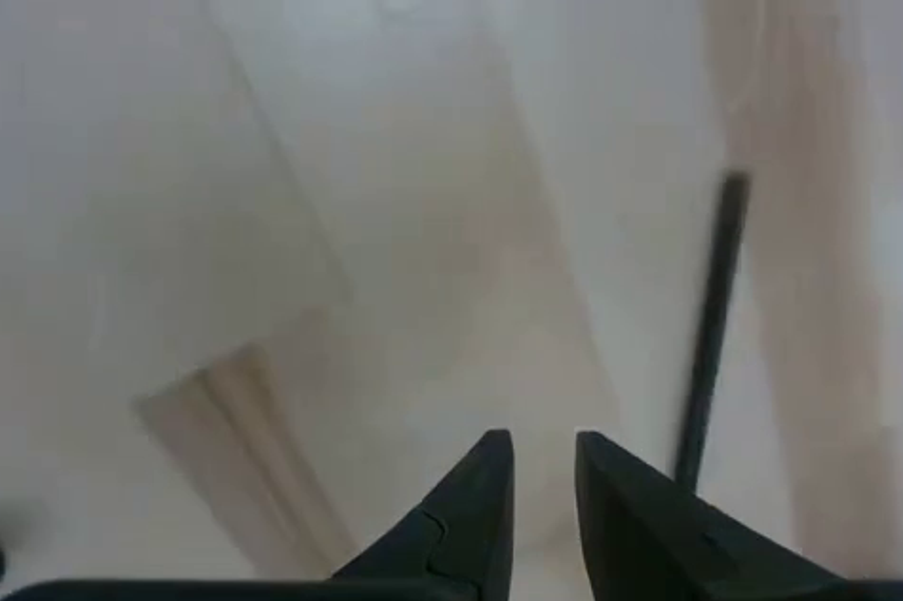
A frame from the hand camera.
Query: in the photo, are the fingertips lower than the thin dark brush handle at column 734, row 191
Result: yes
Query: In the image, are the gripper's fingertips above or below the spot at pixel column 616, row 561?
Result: above
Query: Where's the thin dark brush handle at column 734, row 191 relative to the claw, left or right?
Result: right
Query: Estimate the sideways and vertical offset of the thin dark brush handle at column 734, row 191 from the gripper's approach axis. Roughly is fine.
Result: right by 0.05 metres, then up by 0.04 metres
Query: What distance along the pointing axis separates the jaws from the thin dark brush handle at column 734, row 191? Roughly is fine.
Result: 0.05 metres
